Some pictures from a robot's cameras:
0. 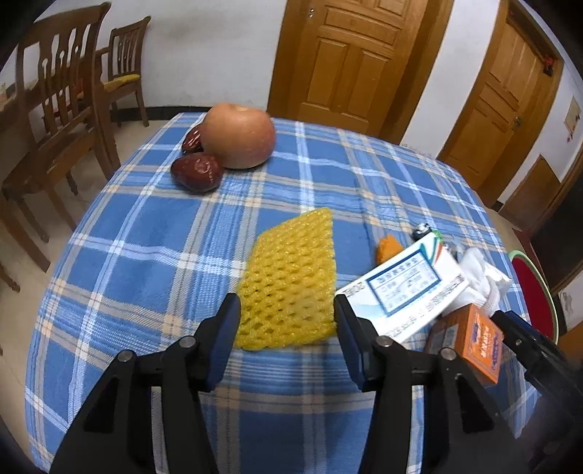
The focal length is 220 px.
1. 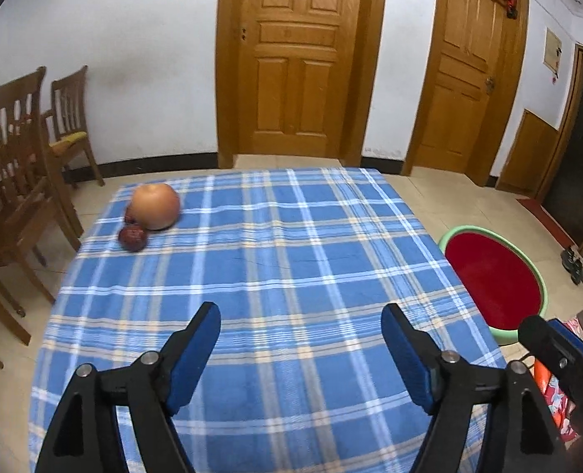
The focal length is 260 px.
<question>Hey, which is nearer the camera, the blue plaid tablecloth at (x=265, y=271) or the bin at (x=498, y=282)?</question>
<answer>The blue plaid tablecloth</answer>
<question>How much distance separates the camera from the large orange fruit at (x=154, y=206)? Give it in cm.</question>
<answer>Around 31.4 cm</answer>
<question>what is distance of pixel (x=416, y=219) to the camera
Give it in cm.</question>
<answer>Around 38.7 cm</answer>
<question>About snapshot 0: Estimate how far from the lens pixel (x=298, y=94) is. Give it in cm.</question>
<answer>Around 142.6 cm</answer>
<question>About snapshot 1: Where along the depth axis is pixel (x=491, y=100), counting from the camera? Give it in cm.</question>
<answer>Around 148.3 cm</answer>
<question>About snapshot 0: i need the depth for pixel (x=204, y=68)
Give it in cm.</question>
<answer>Around 110.8 cm</answer>
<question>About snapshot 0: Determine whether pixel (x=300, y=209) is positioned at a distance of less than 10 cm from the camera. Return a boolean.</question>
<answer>False</answer>
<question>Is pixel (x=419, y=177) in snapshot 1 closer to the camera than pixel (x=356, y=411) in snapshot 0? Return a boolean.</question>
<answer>False</answer>
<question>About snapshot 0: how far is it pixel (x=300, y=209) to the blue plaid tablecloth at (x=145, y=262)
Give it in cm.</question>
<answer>Around 13.4 cm</answer>
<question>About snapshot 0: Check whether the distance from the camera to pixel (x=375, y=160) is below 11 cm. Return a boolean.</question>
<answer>False</answer>
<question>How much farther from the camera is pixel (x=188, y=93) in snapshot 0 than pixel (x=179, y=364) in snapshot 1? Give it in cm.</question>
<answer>118.2 cm</answer>
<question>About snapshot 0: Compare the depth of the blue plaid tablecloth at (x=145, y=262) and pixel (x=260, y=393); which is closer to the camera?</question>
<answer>Pixel (x=260, y=393)</answer>
